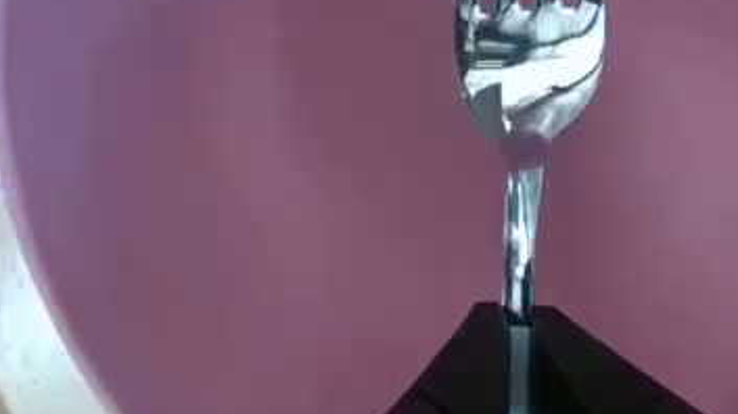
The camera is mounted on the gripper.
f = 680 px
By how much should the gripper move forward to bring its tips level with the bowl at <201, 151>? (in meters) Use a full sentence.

Along the tool axis, the bowl at <201, 151> sits beyond the tool tip by 0.031 m.

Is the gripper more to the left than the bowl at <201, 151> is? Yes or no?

no

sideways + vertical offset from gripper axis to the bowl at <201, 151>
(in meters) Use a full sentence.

Move the gripper 0.059 m to the left and 0.021 m up.

